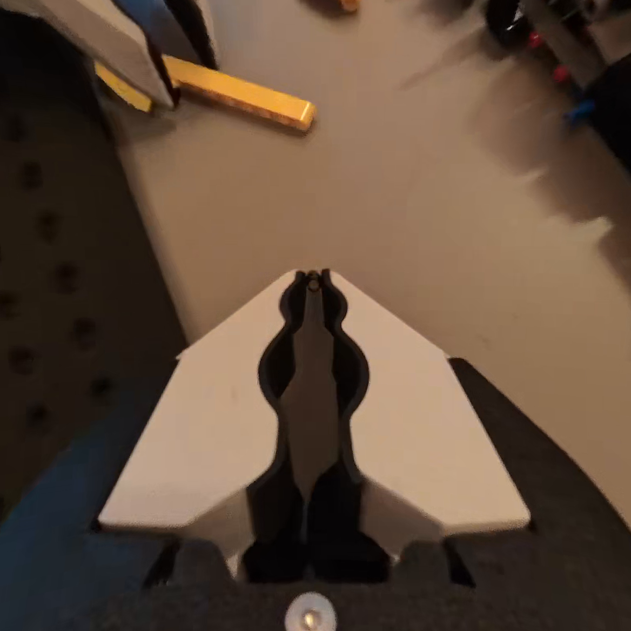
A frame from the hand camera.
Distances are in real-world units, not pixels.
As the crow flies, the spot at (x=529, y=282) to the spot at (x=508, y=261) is 0.010 metres.
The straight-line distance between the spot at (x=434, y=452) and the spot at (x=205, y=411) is 0.042 metres.
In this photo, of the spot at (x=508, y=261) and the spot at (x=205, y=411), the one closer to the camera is the spot at (x=205, y=411).
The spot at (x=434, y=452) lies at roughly 0.074 metres from the camera.
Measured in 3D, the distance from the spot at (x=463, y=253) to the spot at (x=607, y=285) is 0.049 metres.
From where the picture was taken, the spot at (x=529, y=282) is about 0.152 metres away.
